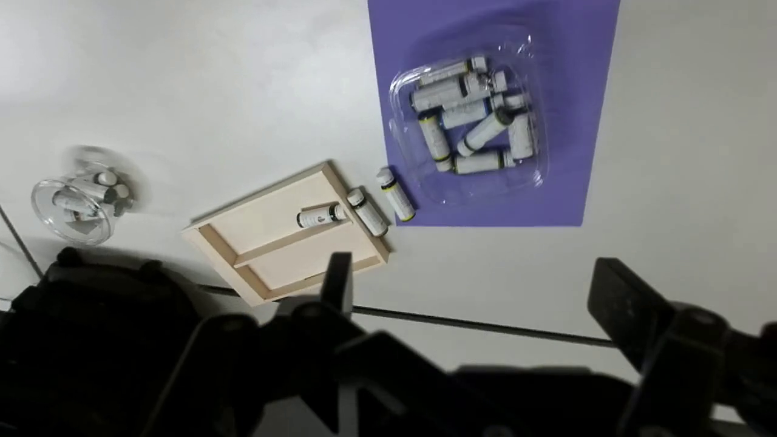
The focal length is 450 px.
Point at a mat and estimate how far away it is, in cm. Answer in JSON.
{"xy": [558, 203], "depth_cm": 60.2}
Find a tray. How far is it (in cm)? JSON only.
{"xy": [309, 261], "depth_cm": 73.7}
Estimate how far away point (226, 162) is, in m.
0.650
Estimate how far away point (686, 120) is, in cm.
51.5
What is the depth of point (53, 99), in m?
0.630
